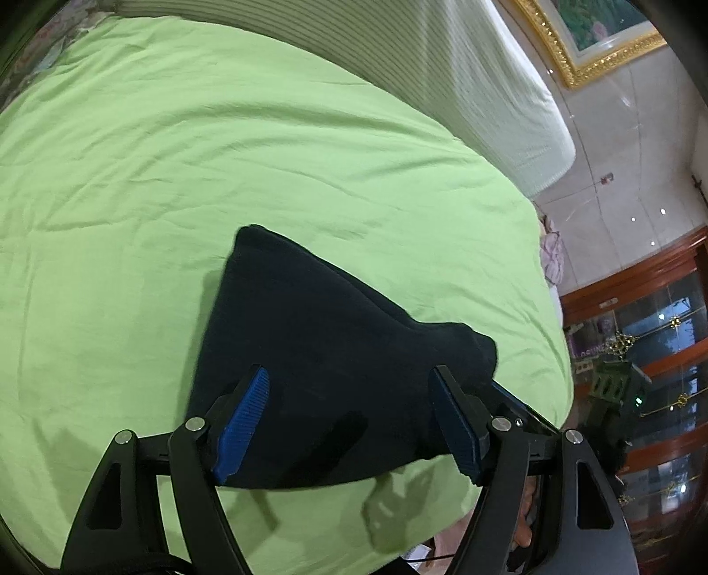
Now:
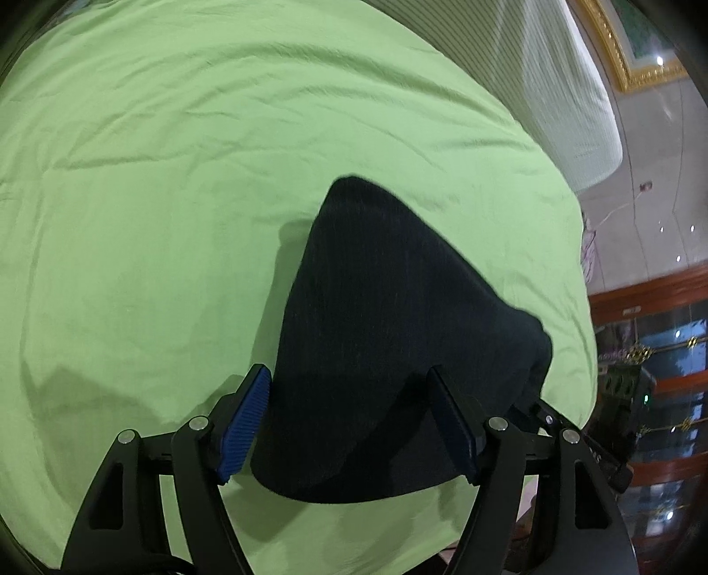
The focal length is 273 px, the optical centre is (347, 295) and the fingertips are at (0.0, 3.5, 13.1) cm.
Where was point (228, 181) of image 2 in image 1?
[162, 236]
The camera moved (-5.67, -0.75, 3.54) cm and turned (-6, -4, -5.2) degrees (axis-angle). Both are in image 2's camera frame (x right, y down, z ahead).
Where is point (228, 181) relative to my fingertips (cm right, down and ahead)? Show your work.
Same point in image 1: (162, 236)
Lens distortion: too large to triangulate
Depth by eye ≈ 15.1 cm
Right of the camera ≈ -7.6 cm
Down from the camera ≈ -7.2 cm
Offset = (right, down, depth) − fingertips = (-7.6, -7.2, 15.1) − (0.0, 3.5, 13.1) = (-7.6, -10.7, 2.0) cm
Between the fingers? no
